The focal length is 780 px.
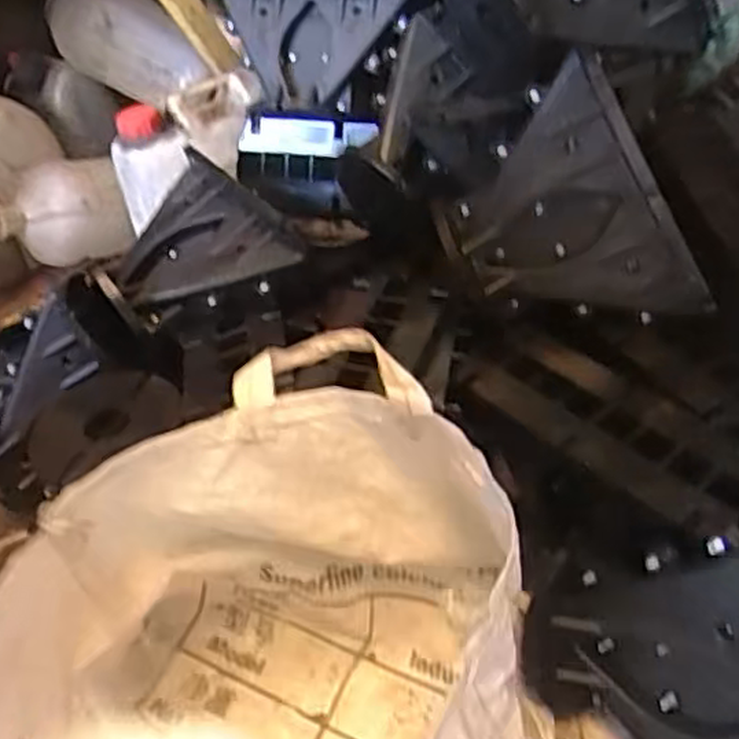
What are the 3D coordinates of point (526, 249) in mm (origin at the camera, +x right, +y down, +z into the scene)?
(126, -97, 620)

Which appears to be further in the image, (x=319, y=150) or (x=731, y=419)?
(x=319, y=150)

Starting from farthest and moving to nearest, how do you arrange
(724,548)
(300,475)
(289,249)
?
(289,249)
(300,475)
(724,548)

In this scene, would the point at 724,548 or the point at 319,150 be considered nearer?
the point at 724,548

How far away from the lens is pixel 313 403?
49.3 centimetres

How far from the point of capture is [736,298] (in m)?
0.593

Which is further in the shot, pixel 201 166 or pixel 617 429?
pixel 201 166

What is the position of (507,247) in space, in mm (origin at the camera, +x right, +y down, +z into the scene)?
(111, -99, 625)

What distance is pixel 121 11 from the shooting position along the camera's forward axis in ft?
2.751

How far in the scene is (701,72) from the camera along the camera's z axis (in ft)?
2.398

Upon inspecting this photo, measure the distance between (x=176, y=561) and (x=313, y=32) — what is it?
0.542 m

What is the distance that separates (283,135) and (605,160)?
0.344 meters

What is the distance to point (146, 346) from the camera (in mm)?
662

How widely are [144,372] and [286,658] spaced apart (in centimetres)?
25.3

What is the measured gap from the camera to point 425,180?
2.212 feet

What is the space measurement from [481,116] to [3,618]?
0.476 m

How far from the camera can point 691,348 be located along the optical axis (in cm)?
60.2

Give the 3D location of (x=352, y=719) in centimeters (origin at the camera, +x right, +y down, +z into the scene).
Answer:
(-1.3, 24.8, 58.9)

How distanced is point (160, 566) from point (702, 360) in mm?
417

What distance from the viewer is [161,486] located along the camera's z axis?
47.5 centimetres

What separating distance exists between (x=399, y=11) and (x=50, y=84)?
459 millimetres

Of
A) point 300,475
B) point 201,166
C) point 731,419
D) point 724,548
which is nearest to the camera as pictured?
point 724,548

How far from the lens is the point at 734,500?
1.615 feet
